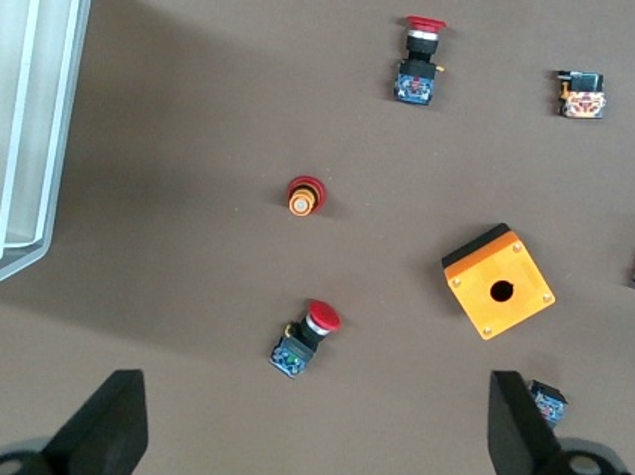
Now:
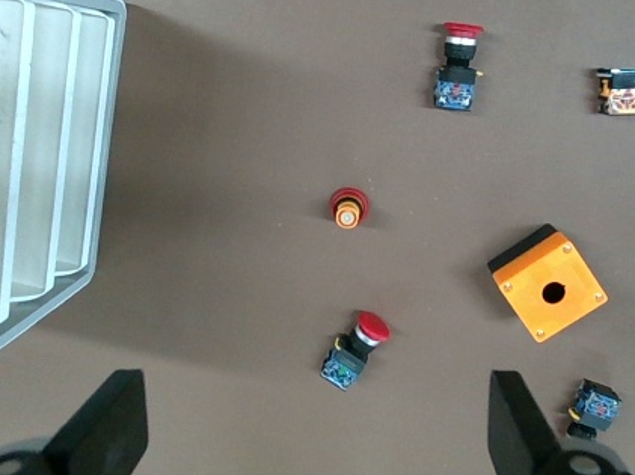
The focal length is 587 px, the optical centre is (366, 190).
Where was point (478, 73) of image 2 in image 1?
[439, 68]
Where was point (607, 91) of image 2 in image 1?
[566, 93]
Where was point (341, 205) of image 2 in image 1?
[296, 193]
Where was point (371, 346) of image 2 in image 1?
[321, 335]
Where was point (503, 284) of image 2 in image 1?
[451, 279]
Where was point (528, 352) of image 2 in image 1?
[476, 349]
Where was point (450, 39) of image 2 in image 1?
[412, 33]
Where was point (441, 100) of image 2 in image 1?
[400, 93]
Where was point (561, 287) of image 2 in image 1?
[510, 286]
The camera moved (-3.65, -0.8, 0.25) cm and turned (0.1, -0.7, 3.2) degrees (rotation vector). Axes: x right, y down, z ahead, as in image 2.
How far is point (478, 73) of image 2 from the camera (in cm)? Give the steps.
Same point in image 1: (439, 68)
Lens distortion: small
Corrected for the turn = (439, 68) rotated by (-0.1, 0.7, -3.2) degrees = (439, 65)
Shift in x = 439 − 478 = -39 px
Pixels from centre = 439 − 366 = 73 px
Depth = (focal length × move right − pixels from centre × move ahead) ÷ shift = (587 × (-3.65) − 73 × 0.25) ÷ (-39) = (-2142.55 − 18.25) ÷ (-39) = -2160.8 ÷ (-39) = 55.4 cm
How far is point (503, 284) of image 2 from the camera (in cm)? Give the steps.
Same point in image 1: (451, 279)
Lens distortion: small
Corrected for the turn = (451, 279) rotated by (-0.1, 0.7, -3.2) degrees = (463, 275)
Shift in x = 463 − 503 = -40 px
Pixels from centre = 463 − 366 = 97 px
Depth = (focal length × move right − pixels from centre × move ahead) ÷ shift = (587 × (-3.65) − 97 × 0.25) ÷ (-40) = (-2142.55 − 24.25) ÷ (-40) = -2166.8 ÷ (-40) = 54.2 cm
